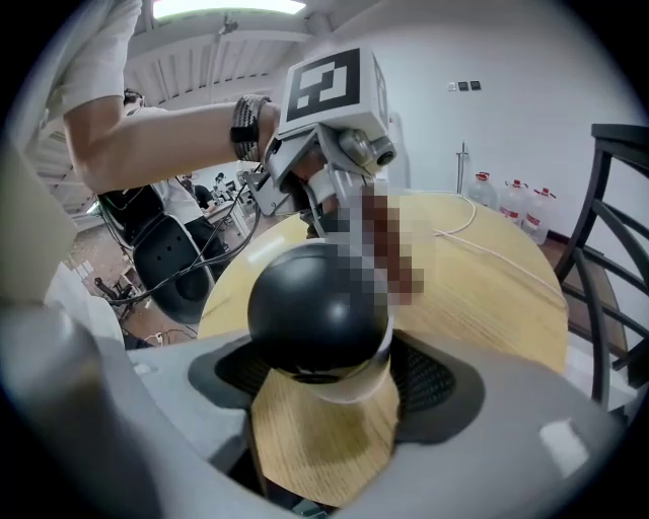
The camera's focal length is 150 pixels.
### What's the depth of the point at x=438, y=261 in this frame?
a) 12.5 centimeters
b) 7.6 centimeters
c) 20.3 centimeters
c)

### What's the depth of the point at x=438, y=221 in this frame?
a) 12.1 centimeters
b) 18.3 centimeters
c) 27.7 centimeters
c)

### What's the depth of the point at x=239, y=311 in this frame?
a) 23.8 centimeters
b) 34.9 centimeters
a)

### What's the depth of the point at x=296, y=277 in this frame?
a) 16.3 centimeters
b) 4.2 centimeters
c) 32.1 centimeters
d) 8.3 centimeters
d)

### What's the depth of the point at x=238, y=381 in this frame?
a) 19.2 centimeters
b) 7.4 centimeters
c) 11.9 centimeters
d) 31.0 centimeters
b)

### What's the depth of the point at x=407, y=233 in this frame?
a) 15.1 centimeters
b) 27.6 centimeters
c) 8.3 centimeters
b)

